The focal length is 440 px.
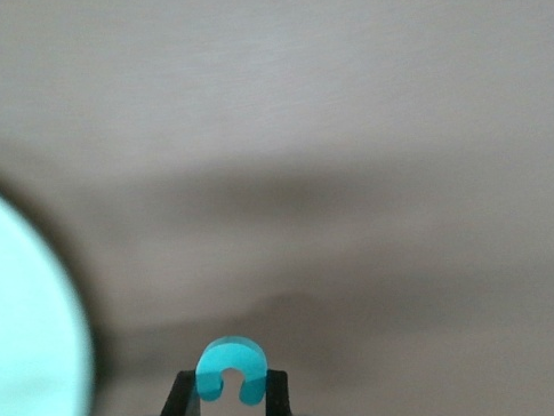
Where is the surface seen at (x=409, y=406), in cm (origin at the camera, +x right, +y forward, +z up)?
(7.0, 23.2, -10.5)

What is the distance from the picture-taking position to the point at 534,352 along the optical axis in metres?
0.228

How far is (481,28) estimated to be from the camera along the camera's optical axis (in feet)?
0.664

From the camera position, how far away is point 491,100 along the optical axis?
20.8 cm

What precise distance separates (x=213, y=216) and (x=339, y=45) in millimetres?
97

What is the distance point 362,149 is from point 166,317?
0.416 feet

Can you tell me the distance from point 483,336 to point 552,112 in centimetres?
11.3

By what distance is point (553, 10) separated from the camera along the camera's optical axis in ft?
0.664

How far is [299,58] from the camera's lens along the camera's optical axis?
202mm

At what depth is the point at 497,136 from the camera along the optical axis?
0.690 ft

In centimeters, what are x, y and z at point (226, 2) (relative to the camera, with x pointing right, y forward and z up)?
(-2.2, 19.8, 9.0)

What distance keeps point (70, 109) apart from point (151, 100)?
1.50 inches

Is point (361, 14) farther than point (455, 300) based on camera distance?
No

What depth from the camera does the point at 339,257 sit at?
21.8 centimetres

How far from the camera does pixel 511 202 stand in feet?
0.707

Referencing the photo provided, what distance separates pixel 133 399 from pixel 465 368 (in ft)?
0.573

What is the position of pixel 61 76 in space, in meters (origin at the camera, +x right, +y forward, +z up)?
(-0.099, 0.200, 0.060)

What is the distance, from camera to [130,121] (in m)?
0.204

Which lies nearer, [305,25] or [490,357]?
[305,25]

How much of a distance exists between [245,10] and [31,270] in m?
0.155

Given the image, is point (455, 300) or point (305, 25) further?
point (455, 300)
